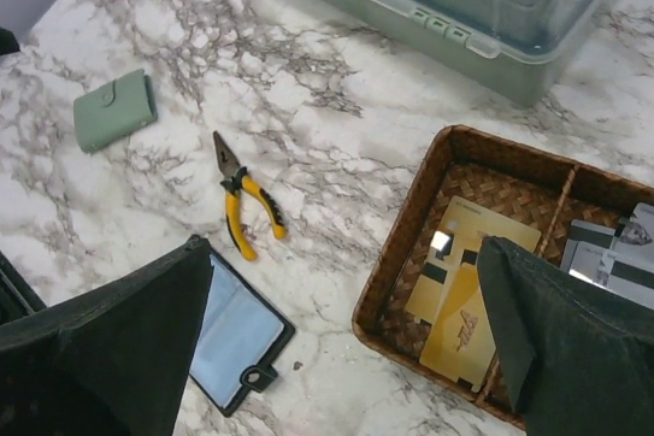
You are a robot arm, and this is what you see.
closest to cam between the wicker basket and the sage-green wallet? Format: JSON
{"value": "wicker basket"}
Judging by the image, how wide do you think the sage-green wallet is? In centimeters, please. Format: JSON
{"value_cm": 11.1}
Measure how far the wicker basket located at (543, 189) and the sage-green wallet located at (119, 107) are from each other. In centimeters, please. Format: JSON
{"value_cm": 50.0}
